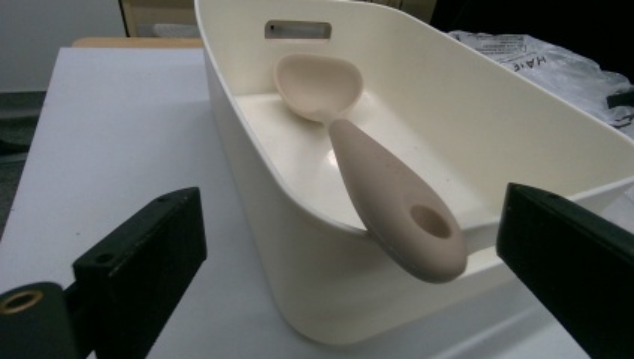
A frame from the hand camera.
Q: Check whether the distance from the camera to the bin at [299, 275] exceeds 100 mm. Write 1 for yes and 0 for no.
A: 1
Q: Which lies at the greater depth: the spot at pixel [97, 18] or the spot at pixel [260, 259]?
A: the spot at pixel [97, 18]
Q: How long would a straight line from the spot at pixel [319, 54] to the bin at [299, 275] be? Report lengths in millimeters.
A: 269 mm
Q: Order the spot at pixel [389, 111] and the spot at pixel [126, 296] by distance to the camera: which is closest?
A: the spot at pixel [126, 296]
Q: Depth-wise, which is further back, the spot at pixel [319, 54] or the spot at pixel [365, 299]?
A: the spot at pixel [319, 54]
